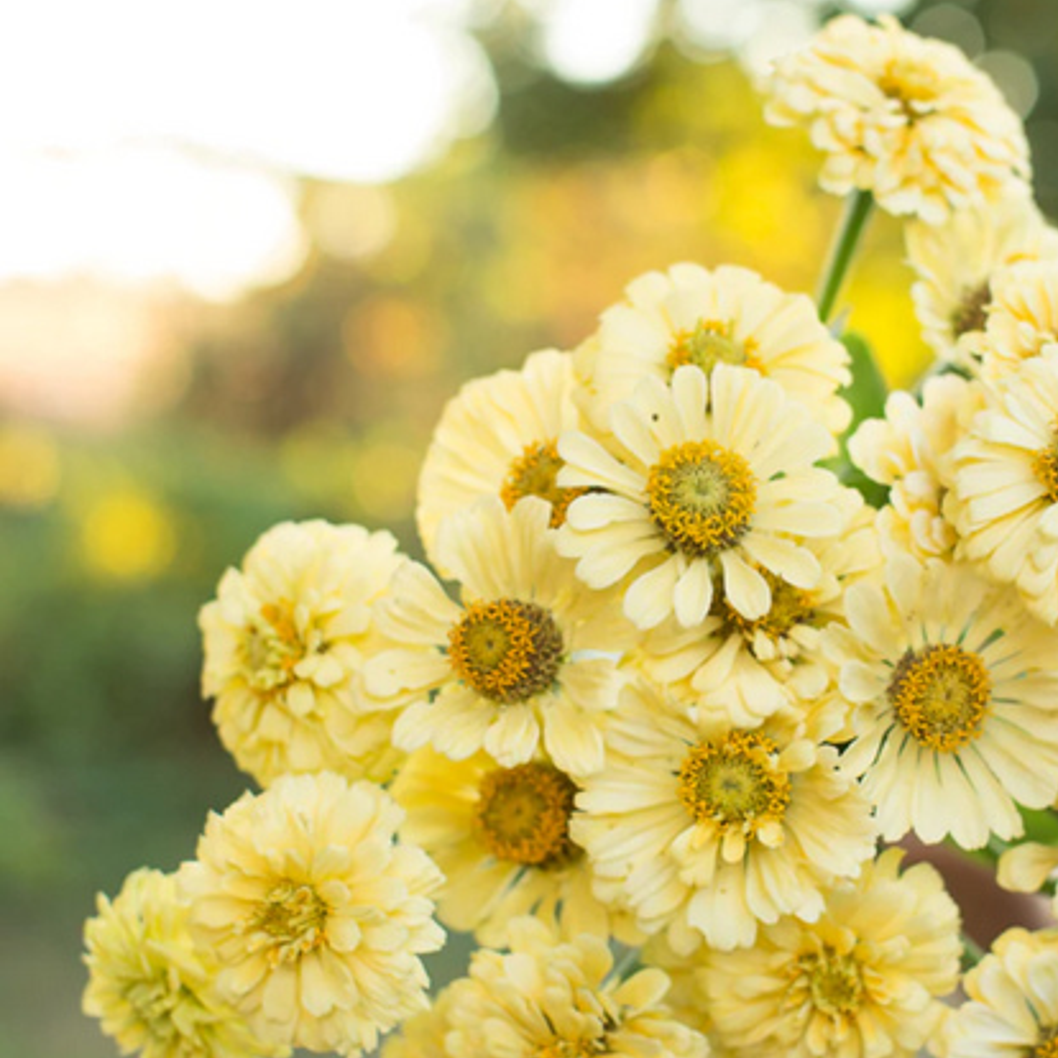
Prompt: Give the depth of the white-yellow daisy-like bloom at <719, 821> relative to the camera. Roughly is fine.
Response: 0.52 meters

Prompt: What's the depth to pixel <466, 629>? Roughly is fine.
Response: 0.52 meters

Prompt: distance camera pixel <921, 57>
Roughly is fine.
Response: 0.61 meters

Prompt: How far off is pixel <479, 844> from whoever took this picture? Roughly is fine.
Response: 0.57 meters

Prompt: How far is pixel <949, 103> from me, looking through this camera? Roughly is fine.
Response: 0.59 meters

